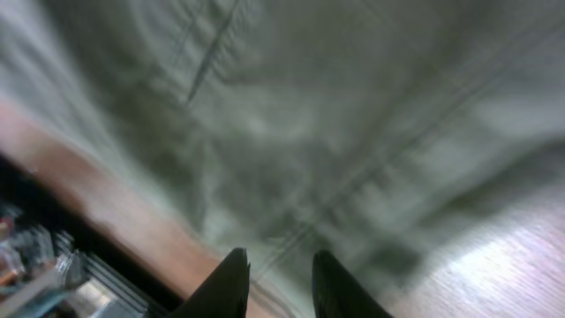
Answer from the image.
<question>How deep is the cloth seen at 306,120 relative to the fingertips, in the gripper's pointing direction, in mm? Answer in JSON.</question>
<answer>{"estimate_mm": 70}</answer>
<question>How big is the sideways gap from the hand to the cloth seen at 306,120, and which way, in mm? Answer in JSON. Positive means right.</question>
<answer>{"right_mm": 13}</answer>
